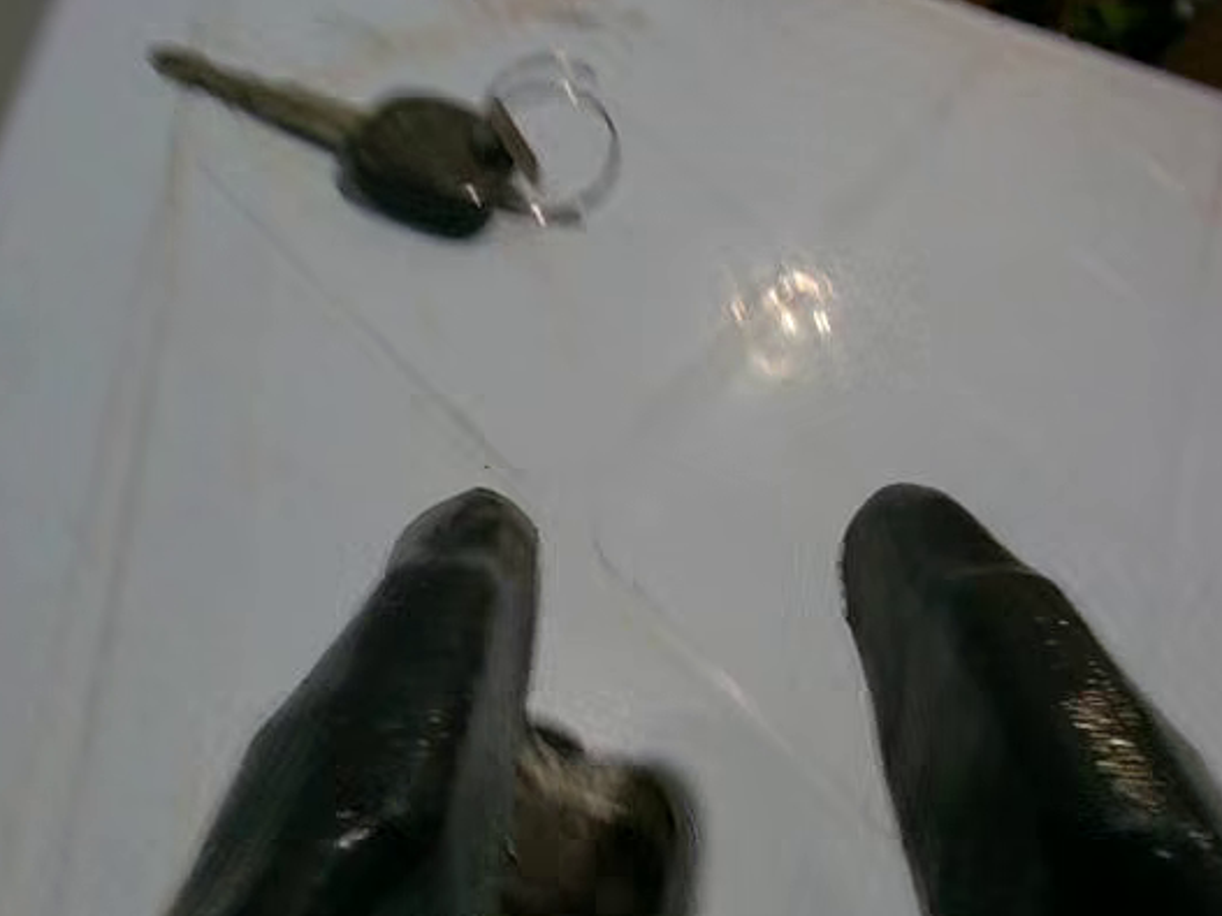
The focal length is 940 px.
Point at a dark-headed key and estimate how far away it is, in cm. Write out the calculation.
Pixel: (434, 163)
Edges: (153, 65), (514, 192)
Span in the image = sqrt((514 - 153)^2 + (192 - 65)^2) = 383 px
True span ≈ 7.7 cm
Depth = focal length * true span / span in the image = 940 * 7.7 / 383 = 18.9 cm
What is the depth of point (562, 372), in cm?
18.1
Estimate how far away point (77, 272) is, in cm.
15.3
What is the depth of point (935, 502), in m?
0.10
